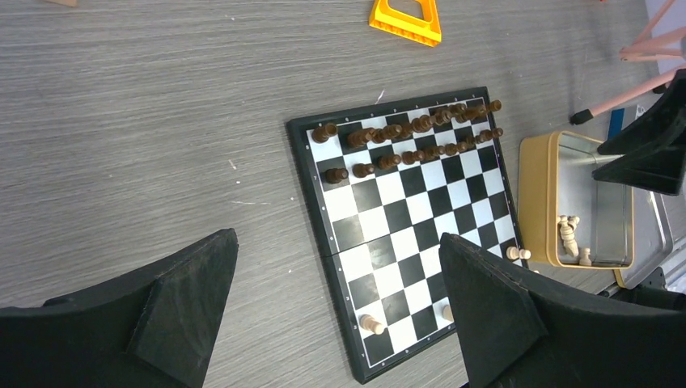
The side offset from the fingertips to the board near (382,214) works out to 4.7 cm to the right.
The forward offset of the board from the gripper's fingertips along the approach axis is 14.9 cm.
